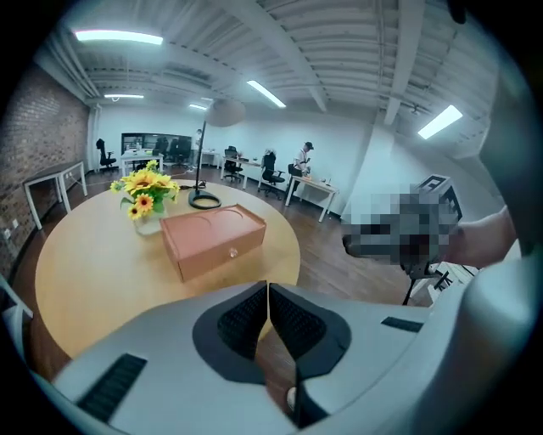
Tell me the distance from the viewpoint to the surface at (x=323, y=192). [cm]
~354.9cm

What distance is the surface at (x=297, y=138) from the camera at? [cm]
~385.0cm

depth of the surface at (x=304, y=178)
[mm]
~3241mm

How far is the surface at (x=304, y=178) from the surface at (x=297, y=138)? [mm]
~1700mm

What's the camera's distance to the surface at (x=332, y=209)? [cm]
~354.5cm

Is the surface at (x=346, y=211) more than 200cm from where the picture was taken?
yes

